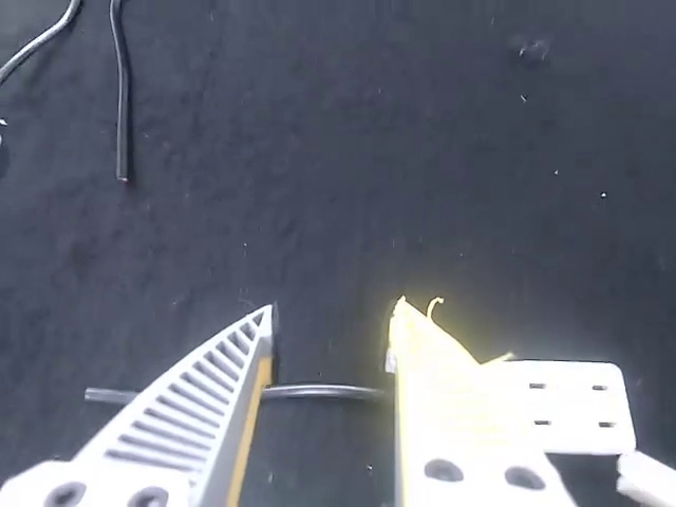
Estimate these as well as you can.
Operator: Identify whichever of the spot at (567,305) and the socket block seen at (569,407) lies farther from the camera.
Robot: spot at (567,305)
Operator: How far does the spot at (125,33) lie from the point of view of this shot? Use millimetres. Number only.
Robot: 263
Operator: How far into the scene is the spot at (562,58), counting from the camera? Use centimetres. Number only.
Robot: 26.5
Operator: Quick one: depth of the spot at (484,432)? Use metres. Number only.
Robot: 0.080
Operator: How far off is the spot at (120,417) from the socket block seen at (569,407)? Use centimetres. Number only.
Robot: 14.3
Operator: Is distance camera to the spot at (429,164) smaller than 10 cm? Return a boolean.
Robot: False
